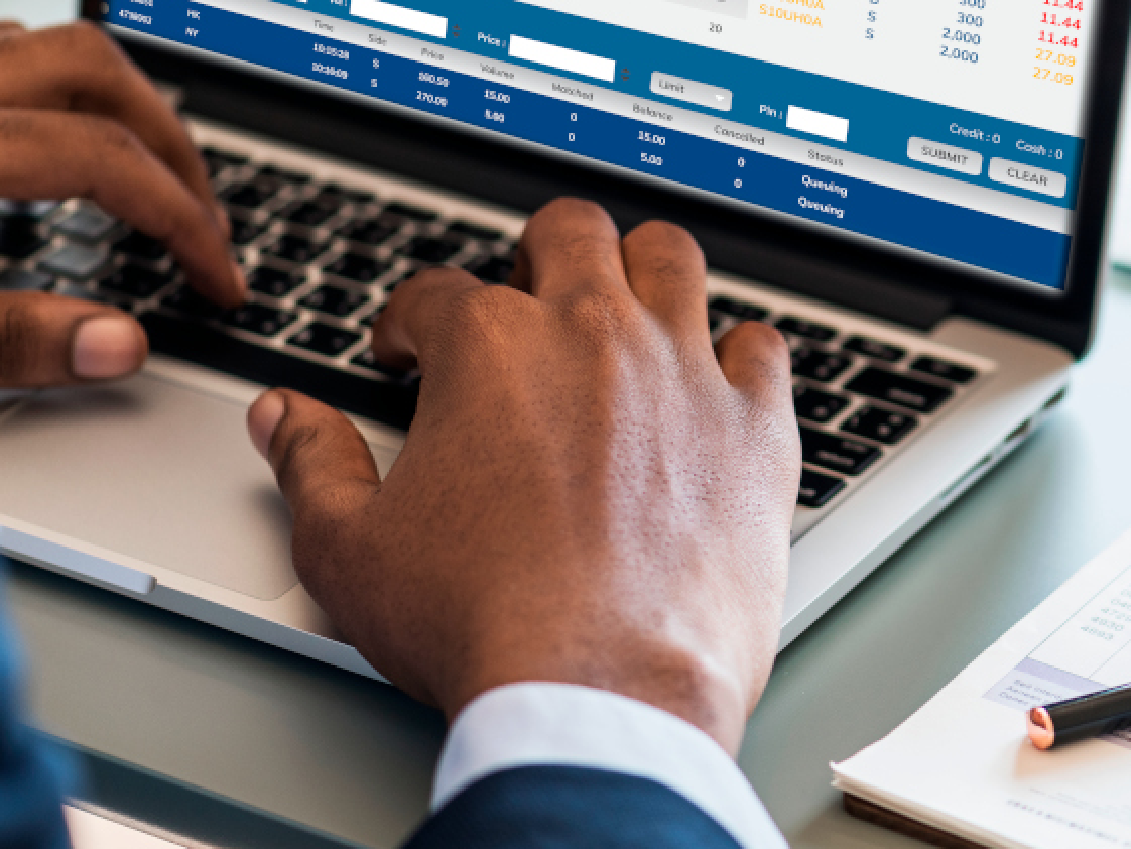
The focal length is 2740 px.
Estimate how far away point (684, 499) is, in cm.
63.5
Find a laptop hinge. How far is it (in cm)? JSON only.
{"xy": [553, 184], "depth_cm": 80.8}
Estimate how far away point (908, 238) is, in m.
0.763
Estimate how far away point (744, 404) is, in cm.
67.9
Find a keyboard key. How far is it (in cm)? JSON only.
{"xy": [281, 368], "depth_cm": 74.0}
